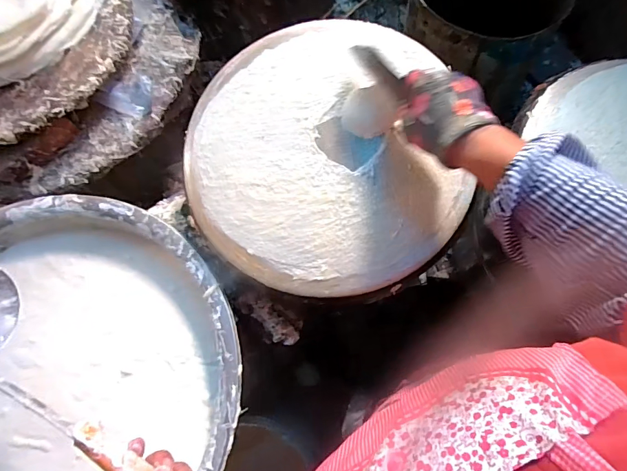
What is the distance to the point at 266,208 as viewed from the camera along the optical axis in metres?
0.498

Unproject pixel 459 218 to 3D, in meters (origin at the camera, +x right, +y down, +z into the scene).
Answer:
(0.182, -0.022, 0.471)

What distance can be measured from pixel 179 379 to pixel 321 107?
414 mm

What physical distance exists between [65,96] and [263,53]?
296 mm

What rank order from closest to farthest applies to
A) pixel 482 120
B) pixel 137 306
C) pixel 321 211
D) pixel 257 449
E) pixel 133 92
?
pixel 482 120, pixel 321 211, pixel 137 306, pixel 133 92, pixel 257 449

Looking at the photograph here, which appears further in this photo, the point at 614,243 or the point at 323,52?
the point at 323,52

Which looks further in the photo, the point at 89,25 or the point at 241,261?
the point at 89,25

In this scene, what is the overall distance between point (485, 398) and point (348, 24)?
20.05 inches

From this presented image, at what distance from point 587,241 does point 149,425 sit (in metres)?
0.583

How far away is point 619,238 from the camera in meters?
0.278

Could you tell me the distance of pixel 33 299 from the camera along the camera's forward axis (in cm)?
62.3

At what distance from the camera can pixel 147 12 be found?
2.276ft

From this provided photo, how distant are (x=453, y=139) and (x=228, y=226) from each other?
0.960 ft

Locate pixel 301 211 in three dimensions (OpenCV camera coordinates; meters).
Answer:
(-0.012, -0.031, 0.488)

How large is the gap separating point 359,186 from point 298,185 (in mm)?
76

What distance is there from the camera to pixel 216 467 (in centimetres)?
49.1

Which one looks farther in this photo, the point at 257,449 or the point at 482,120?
the point at 257,449

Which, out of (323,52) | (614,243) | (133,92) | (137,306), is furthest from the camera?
(133,92)

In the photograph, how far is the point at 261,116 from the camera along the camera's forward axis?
20.69 inches

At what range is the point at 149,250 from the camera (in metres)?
0.596

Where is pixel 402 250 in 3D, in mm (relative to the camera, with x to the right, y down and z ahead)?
(110, 17, 470)

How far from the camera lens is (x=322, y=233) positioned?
1.582ft

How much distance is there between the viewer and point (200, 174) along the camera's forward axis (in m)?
0.530
